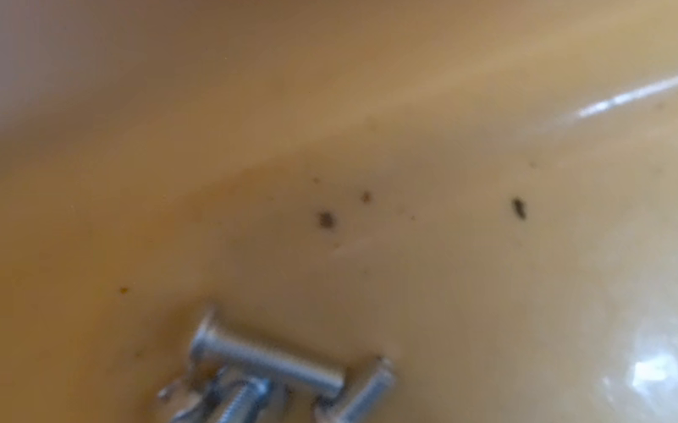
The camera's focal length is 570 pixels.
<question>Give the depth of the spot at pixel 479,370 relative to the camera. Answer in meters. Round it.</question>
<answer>0.08</answer>
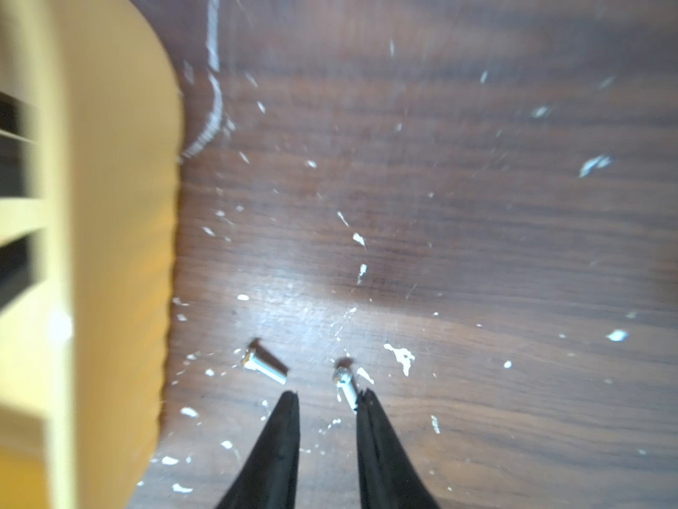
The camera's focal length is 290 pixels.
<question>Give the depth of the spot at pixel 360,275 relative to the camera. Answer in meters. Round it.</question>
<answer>0.13</answer>
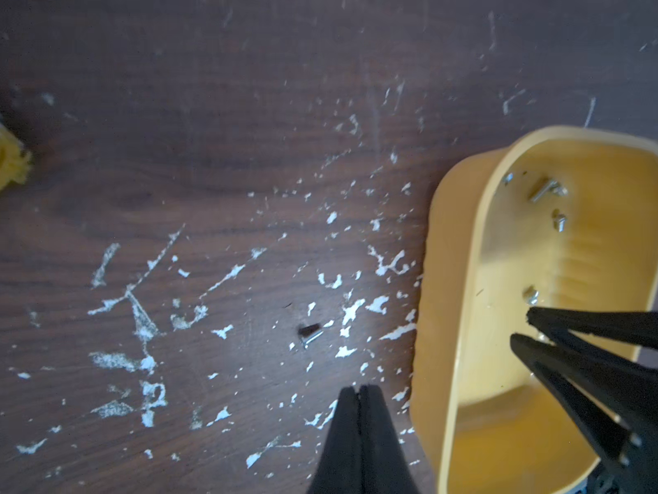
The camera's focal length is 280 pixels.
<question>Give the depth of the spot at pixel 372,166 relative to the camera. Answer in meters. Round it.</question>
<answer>0.18</answer>
